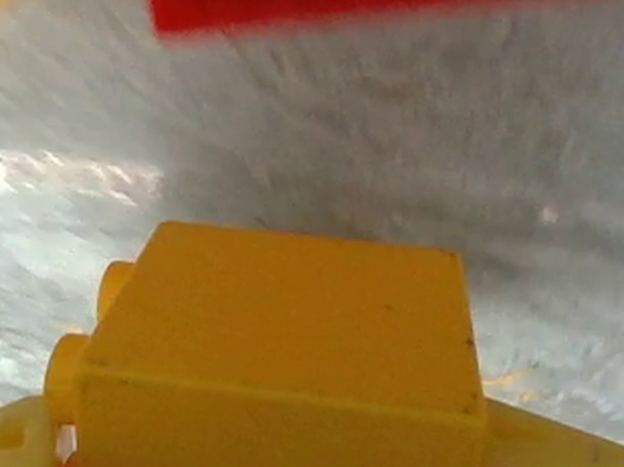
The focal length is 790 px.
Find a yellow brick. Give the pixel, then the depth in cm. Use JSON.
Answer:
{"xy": [275, 435], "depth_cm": 7.2}

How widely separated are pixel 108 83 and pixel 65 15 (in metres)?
0.012

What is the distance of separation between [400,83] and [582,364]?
53 millimetres

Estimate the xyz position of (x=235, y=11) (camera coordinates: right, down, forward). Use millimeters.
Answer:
(-9, -25, 86)

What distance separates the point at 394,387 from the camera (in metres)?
0.073

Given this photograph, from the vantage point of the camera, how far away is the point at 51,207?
124 mm

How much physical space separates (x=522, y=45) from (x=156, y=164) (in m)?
0.056

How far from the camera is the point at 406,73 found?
0.110 m

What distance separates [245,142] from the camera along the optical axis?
116mm

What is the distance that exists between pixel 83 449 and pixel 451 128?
0.065 metres

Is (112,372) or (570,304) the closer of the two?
(112,372)

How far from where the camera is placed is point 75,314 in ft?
0.434

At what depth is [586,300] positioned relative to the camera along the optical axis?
12.3 centimetres

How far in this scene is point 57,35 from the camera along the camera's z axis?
11.1 cm

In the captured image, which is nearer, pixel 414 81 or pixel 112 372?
pixel 112 372

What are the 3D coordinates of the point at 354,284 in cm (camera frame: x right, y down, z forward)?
(0.4, 0.5, 8.8)

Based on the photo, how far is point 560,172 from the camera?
0.114 m

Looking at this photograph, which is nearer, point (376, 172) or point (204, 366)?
point (204, 366)
